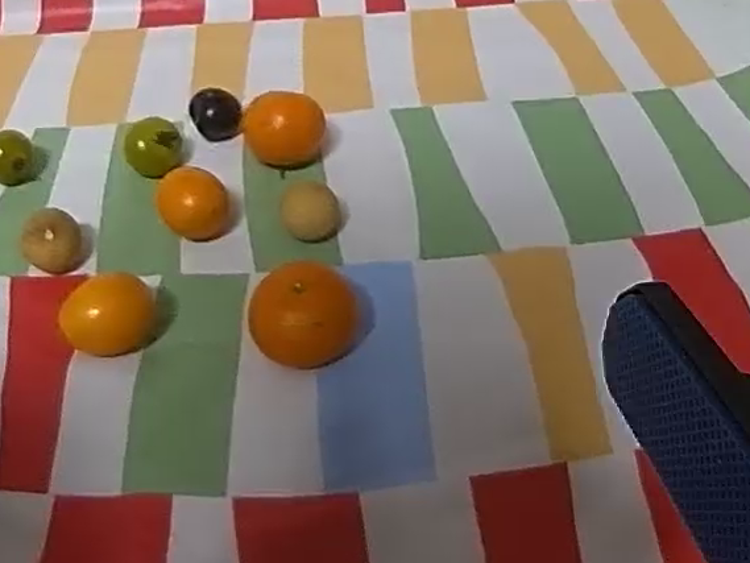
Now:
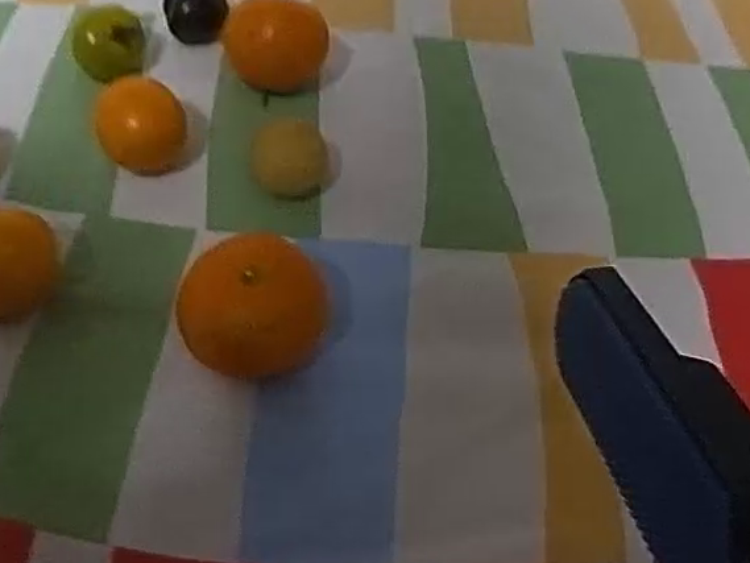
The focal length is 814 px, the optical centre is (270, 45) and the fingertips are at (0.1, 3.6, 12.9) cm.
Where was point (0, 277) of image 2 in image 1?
[108, 327]
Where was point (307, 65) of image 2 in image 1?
[310, 142]
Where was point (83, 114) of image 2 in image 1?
[145, 202]
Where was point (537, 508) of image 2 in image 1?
[538, 423]
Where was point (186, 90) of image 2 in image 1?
[222, 173]
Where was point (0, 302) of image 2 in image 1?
[110, 342]
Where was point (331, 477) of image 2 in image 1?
[382, 424]
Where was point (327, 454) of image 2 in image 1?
[376, 408]
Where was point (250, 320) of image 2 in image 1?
[305, 318]
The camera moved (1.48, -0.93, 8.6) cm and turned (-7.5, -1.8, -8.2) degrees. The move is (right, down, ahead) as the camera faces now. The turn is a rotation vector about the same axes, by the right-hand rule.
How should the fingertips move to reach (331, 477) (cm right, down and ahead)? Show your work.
Same point in image 1: (382, 424)
Lens distortion: significant, but it mostly cancels in the depth
With the camera's turn undone = (382, 424) rotated by (7.5, 1.8, 8.2) degrees = (356, 316)
Parallax in y = 316 - 477 = -161 px
Pixels from centre = 316 - 45 = 271 px
Depth = (focal length * move down - pixels from centre * move ahead) / parallax = (814 * (-0.93) - 271 * 8.6) / (-161) = (-757.02 - 2330.6) / (-161) = -3087.62 / (-161) = 19.2 cm
Right of the camera: about 1.6 cm
Down from the camera: about 11.4 cm
Offset = (right, down, depth) - fingertips = (1.6, 11.4, 19.2) - (0.1, 3.6, 12.9) = (1.5, 7.8, 6.3) cm
Would the fingertips close on that exact spot? no
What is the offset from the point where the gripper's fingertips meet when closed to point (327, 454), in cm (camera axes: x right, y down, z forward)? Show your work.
Same point in image 1: (376, 408)
Lens distortion: significant, but it mostly cancels in the depth
With the camera's turn undone = (376, 408) rotated by (7.5, 1.8, 8.2) degrees = (353, 300)
Parallax in y = 300 - 454 = -154 px
Pixels from centre = 300 - 45 = 255 px
Depth = (focal length * move down - pixels from centre * move ahead) / parallax = (814 * (-0.93) - 255 * 8.6) / (-154) = (-757.02 - 2193) / (-154) = -2950.02 / (-154) = 19.2 cm
Right of the camera: about 1.5 cm
Down from the camera: about 10.6 cm
Offset = (right, down, depth) - fingertips = (1.5, 10.6, 19.2) - (0.1, 3.6, 12.9) = (1.4, 7.0, 6.3) cm
Would the fingertips close on that exact spot? no
